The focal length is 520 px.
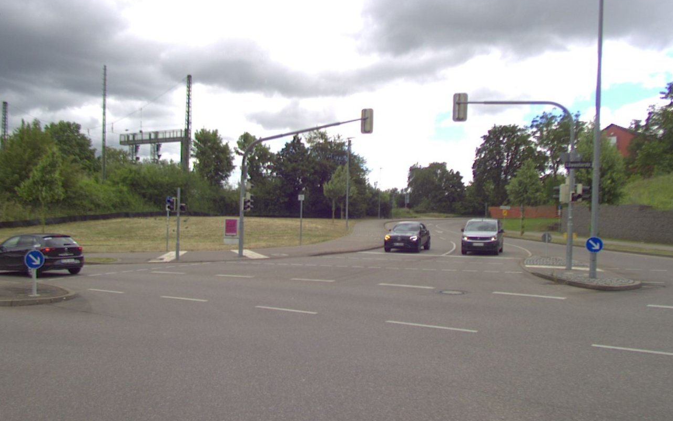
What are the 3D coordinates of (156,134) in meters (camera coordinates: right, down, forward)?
(-25.20, -10.21, 72.26)

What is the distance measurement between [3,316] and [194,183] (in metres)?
48.2

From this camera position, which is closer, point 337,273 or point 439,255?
point 337,273

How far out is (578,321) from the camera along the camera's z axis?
849 cm

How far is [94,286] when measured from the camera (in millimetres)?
14874

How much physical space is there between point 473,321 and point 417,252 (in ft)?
64.1

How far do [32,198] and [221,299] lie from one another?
2845 cm

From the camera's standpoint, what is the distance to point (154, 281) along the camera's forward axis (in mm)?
15787

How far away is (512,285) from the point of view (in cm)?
1363

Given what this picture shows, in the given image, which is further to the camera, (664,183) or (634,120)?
(634,120)

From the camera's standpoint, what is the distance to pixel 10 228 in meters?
36.4

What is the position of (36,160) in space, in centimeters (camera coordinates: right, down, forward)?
(-2431, -391, 4109)

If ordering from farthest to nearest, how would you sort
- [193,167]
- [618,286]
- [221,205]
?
1. [221,205]
2. [193,167]
3. [618,286]

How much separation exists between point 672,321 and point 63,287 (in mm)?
14542

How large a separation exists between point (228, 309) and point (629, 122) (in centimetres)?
7188

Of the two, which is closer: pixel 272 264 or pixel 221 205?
pixel 272 264

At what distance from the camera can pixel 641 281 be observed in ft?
45.7

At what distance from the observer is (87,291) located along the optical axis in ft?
44.8

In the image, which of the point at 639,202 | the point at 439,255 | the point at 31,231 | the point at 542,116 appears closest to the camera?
the point at 439,255

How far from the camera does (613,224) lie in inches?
1808

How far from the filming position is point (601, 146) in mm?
36721

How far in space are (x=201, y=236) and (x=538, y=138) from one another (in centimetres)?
5305

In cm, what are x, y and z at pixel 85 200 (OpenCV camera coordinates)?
(-2189, -84, 4442)
